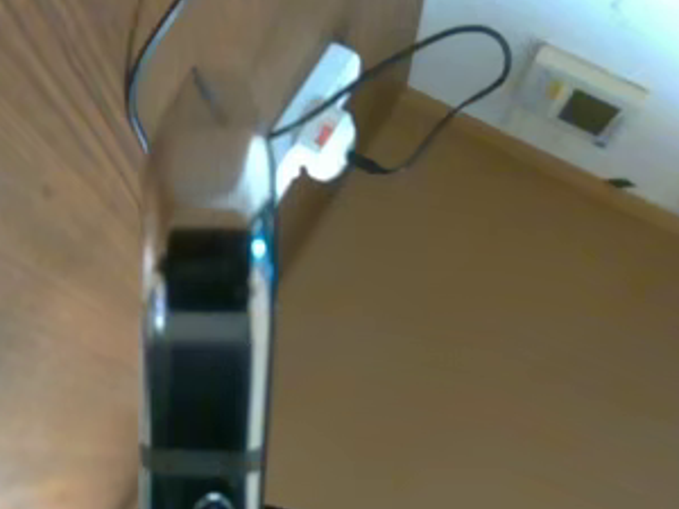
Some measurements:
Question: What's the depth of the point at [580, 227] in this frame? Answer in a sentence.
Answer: The camera is separated from the point at [580, 227] by 1.028m.

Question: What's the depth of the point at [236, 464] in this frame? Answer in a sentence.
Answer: The camera is separated from the point at [236, 464] by 0.068m.

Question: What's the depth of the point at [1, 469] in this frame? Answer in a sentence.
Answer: The camera is separated from the point at [1, 469] by 0.472m.

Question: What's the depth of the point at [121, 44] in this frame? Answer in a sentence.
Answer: The camera is separated from the point at [121, 44] by 0.344m.

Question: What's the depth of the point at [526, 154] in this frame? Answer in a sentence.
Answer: The camera is separated from the point at [526, 154] by 1.064m.

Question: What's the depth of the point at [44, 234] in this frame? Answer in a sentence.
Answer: The camera is separated from the point at [44, 234] by 0.366m.

